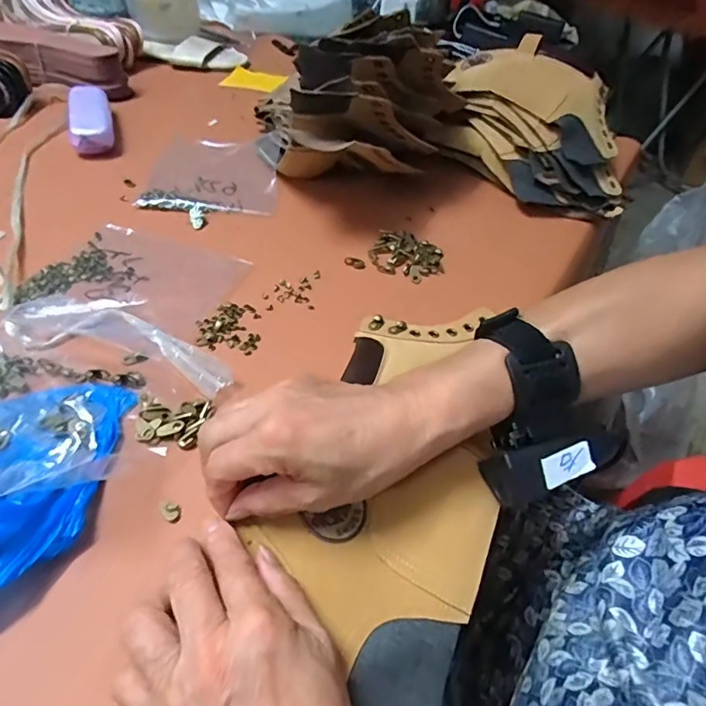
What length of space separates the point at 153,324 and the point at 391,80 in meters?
0.305

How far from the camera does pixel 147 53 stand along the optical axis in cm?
77.7

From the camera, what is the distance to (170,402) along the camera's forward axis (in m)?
0.344

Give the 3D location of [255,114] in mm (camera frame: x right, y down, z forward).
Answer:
(-133, -323, 684)

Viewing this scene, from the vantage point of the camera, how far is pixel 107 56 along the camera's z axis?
651 mm

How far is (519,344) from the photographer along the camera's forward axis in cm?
26.4

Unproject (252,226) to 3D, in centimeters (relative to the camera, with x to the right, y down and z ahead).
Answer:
(-10.1, -12.7, 50.8)

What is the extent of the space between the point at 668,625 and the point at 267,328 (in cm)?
31.4

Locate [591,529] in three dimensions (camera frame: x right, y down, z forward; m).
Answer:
(0.206, 0.152, 0.435)

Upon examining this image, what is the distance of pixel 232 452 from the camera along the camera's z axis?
0.248 metres

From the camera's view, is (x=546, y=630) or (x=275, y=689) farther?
(x=546, y=630)

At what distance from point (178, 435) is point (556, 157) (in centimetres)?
47.1

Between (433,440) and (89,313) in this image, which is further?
(89,313)

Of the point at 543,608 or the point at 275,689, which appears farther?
the point at 543,608

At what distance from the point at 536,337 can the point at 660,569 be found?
0.131 m

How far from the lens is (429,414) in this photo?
257 mm

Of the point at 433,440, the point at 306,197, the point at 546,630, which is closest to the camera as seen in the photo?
the point at 433,440

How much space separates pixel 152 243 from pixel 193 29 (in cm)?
59.2

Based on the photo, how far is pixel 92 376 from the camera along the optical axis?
0.352m

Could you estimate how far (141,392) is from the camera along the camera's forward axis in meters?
0.346

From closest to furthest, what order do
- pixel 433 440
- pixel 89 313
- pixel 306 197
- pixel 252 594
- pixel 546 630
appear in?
pixel 252 594
pixel 433 440
pixel 546 630
pixel 89 313
pixel 306 197

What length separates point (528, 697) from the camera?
284 mm

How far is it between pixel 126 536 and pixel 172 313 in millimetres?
183
